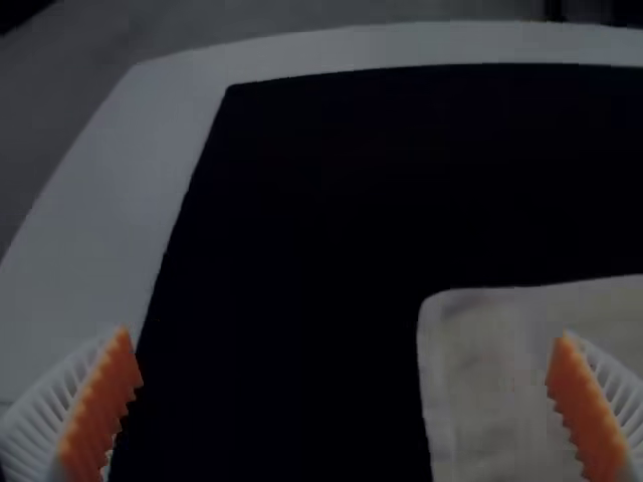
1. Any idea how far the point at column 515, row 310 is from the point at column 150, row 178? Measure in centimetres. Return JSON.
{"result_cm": 44.5}
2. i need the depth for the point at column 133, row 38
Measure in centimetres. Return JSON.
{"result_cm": 359.9}
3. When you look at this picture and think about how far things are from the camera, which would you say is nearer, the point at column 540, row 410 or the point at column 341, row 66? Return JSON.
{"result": "point at column 540, row 410"}
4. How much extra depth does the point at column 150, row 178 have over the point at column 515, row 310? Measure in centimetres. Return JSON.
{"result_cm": 21.1}
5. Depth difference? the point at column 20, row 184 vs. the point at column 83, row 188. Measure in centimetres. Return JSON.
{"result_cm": 154.3}
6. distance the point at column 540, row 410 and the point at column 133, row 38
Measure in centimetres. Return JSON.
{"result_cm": 406.3}
